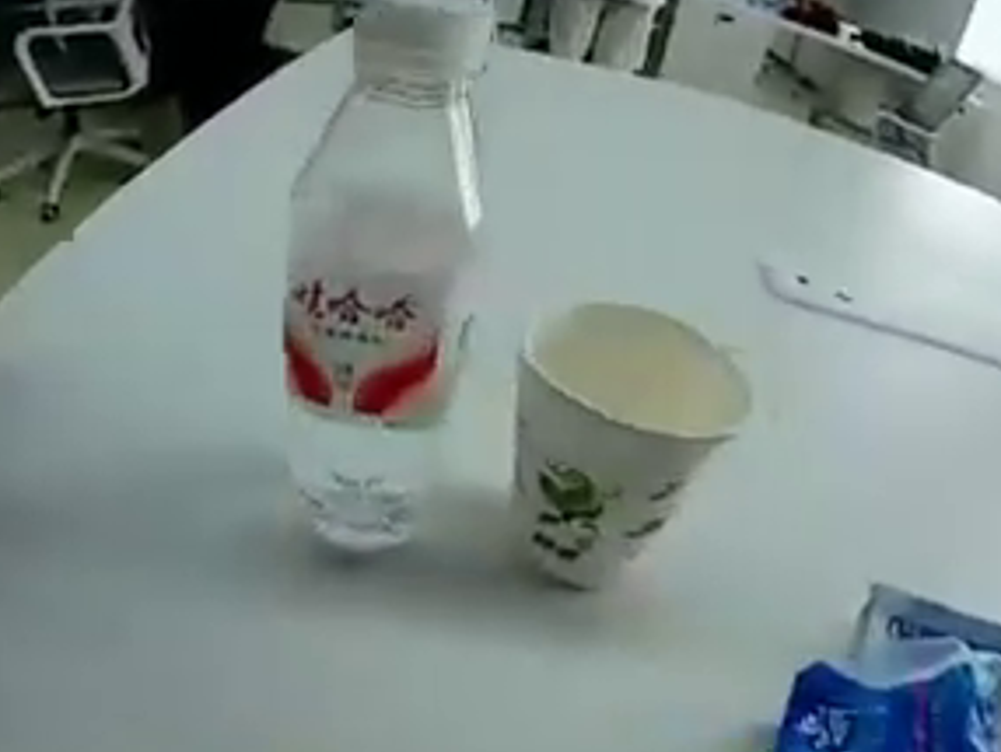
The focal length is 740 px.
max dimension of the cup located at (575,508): 8.9 cm
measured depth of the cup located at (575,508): 22.7 cm
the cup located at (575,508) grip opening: 5.9 cm
